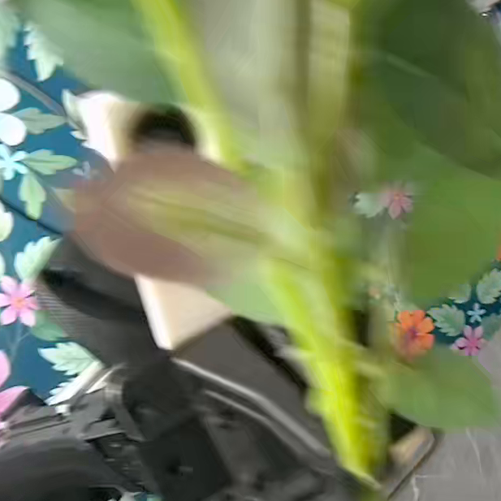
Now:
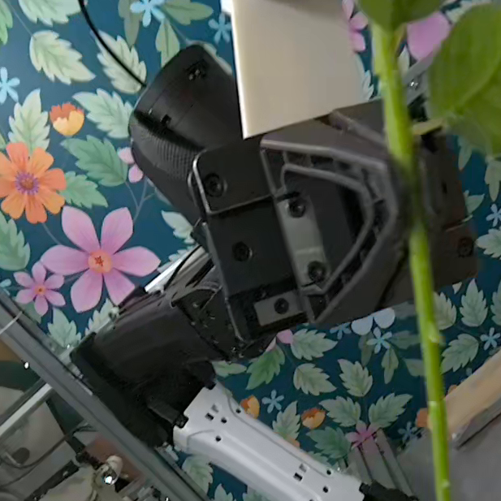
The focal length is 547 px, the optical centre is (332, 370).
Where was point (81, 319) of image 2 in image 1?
out of view
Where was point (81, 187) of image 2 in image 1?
out of view
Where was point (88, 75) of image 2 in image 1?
out of view
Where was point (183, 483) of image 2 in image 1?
out of view
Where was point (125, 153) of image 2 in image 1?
out of view
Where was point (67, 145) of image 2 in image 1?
out of view
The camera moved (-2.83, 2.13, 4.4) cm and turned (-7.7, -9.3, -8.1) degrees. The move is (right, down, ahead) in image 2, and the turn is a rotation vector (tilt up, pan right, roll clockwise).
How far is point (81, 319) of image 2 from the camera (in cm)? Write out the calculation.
Same point in image 1: out of view, so can't triangulate
Estimated depth ~ 75.6 cm
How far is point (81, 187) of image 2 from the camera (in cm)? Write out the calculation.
Same point in image 1: out of view, so can't triangulate
Estimated depth ~ 69.5 cm
